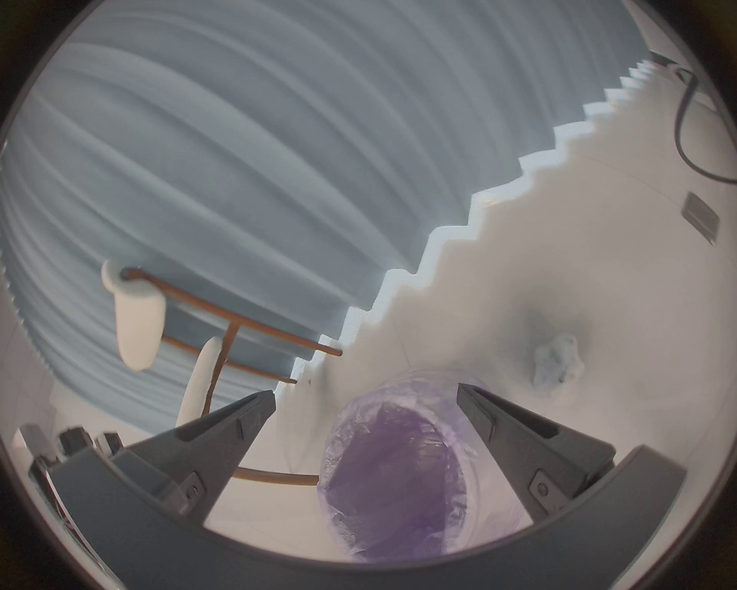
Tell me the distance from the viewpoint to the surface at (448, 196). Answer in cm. 47.1 centimetres
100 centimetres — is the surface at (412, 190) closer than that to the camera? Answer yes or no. yes
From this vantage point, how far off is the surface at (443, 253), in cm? 60.2 centimetres
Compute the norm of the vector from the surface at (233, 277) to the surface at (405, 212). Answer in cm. 53.2 centimetres
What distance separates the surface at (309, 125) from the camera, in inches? 13.8 inches
